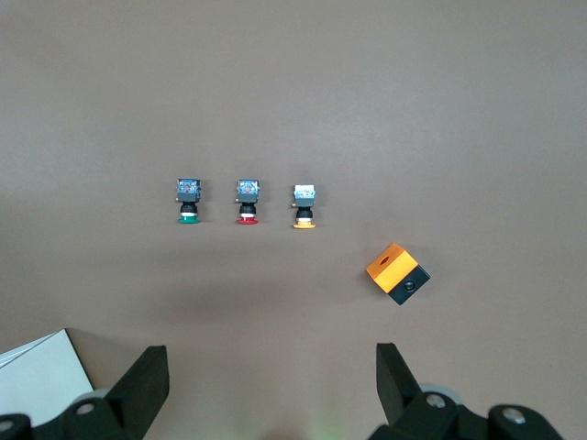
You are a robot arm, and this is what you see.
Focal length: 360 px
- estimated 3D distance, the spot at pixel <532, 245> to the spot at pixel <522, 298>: 4.0 inches
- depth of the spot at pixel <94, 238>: 26.1 inches
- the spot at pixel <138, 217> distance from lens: 25.8 inches
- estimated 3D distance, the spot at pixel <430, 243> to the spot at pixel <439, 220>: 1.8 inches
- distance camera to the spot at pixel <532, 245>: 25.6 inches
